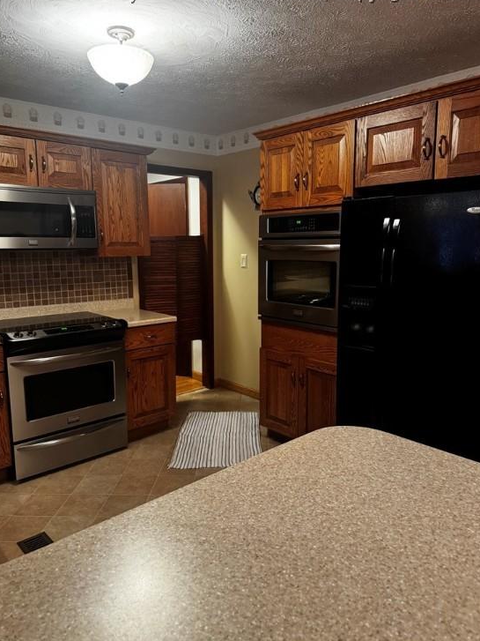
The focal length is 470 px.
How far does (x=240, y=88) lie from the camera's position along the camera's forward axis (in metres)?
3.06

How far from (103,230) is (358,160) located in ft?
5.97

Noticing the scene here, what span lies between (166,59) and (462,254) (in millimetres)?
1853

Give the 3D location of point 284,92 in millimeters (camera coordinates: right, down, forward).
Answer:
(299, -1519, 3146)

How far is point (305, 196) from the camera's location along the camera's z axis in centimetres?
292

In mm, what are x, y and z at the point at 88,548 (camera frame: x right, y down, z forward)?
(-254, 381, 792)

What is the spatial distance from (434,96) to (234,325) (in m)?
2.74

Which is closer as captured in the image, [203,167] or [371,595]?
[371,595]

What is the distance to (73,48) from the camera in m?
2.39

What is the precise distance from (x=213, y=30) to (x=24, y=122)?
5.95ft

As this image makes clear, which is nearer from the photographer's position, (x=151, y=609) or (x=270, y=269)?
(x=151, y=609)

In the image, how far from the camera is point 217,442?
348 centimetres

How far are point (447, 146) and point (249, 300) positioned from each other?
2.37 m

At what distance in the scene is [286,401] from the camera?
323 cm

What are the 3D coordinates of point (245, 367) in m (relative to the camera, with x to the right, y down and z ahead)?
(0.05, 0.45, 4.55)

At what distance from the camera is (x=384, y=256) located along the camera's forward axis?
2502 millimetres

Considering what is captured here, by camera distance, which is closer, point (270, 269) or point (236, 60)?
point (236, 60)

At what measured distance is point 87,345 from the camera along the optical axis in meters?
3.03

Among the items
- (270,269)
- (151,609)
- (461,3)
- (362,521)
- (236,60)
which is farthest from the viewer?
(270,269)

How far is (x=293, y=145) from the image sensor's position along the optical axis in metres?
2.96

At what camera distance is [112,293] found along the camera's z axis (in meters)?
3.88

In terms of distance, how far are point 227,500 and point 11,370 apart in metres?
2.23

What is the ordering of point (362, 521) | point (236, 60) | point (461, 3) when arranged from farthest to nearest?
point (236, 60) > point (461, 3) > point (362, 521)
